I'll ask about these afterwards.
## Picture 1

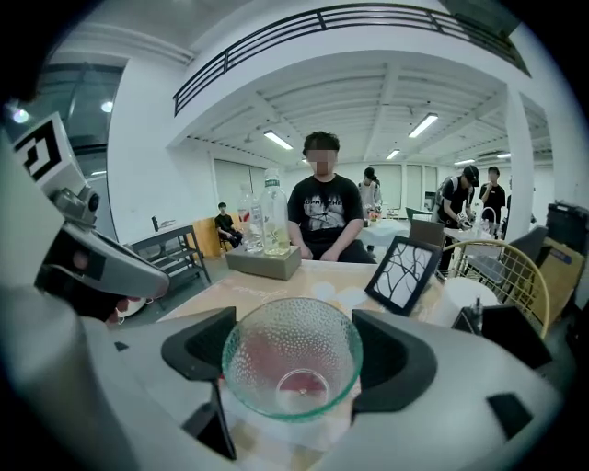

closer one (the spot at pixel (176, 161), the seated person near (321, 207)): The seated person near (321, 207).
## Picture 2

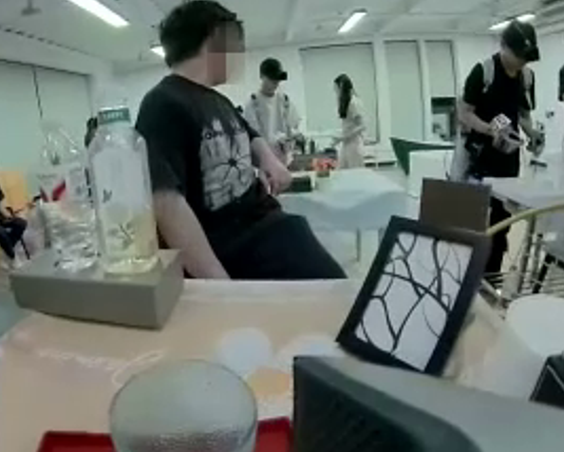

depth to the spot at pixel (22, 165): 10 ft.
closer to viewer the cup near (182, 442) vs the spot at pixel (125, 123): The cup near (182, 442).
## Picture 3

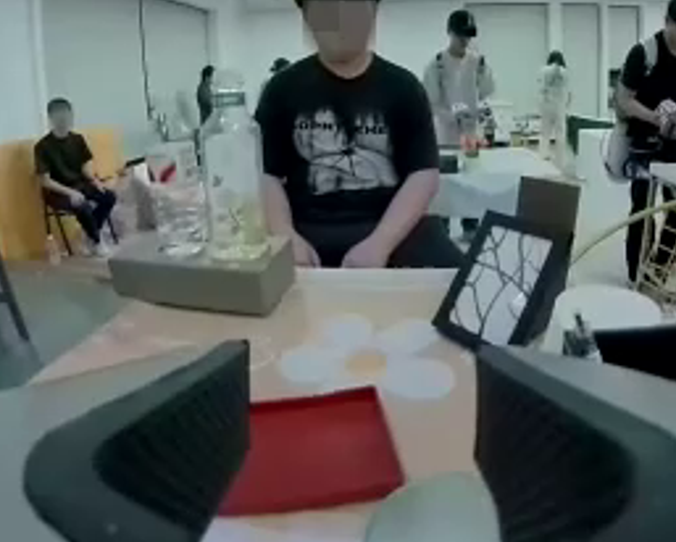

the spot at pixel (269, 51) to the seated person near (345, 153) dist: 15 ft.
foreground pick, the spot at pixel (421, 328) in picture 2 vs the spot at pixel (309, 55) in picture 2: The spot at pixel (421, 328) in picture 2.
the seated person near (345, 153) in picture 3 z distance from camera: 3 ft.
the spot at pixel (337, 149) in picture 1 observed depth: 2 ft.
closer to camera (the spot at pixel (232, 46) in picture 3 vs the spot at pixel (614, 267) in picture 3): The spot at pixel (614, 267) in picture 3.
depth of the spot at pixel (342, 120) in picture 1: 8 ft.
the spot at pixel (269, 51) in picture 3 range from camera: 15 ft.
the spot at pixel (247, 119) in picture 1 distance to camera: 7 ft.
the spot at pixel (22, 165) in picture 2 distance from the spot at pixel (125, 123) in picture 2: 13 ft.
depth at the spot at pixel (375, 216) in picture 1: 5 ft.
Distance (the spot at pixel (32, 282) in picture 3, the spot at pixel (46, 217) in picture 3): 2 ft.
